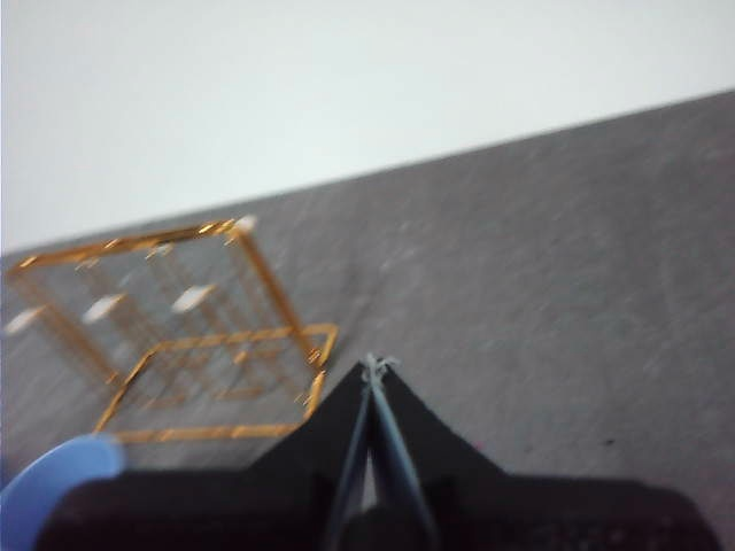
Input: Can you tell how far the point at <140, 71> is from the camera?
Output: 75.8 cm
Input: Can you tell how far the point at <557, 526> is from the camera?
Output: 5.3 cm
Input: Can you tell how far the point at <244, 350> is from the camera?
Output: 53.4 cm
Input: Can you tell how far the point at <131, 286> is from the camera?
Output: 72.4 cm
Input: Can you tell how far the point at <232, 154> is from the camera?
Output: 82.3 cm
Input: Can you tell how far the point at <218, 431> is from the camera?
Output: 45.4 cm
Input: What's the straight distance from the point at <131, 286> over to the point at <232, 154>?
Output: 25.6 cm
